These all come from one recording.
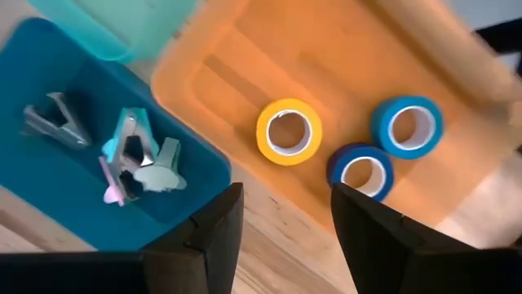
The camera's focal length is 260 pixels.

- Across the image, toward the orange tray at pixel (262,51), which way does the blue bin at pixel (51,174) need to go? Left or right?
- Right.
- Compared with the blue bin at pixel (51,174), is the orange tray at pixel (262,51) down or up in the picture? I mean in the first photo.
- Up.
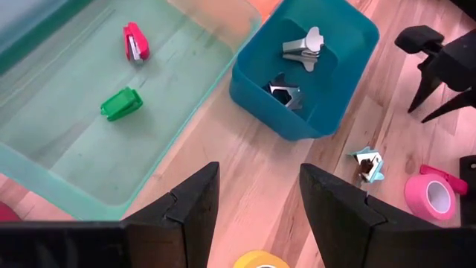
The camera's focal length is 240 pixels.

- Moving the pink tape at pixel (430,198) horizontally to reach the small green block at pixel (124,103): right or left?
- Left.
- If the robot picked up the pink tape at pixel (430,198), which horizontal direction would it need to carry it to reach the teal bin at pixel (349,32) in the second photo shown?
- Left.
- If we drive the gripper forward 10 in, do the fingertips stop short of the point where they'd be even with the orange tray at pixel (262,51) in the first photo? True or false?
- False.
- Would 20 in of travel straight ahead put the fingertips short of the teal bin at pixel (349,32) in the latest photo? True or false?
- False.
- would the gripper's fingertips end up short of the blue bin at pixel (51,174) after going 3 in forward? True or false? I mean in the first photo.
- True.
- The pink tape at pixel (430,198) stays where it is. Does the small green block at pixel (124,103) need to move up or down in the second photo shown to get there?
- Down.
